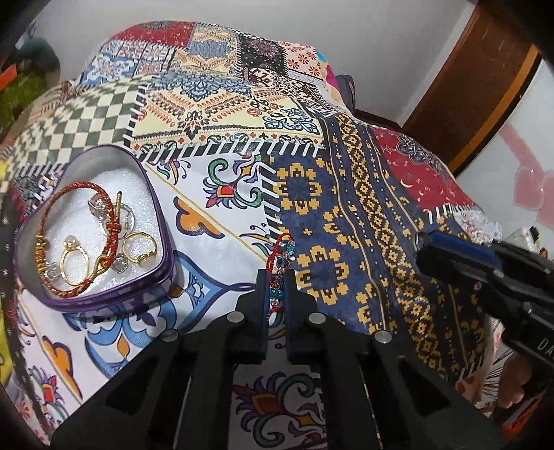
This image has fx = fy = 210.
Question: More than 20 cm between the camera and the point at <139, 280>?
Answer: no

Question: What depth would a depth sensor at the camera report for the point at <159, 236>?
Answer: 9 cm

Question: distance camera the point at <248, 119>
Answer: 16 cm

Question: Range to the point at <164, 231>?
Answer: 9 cm

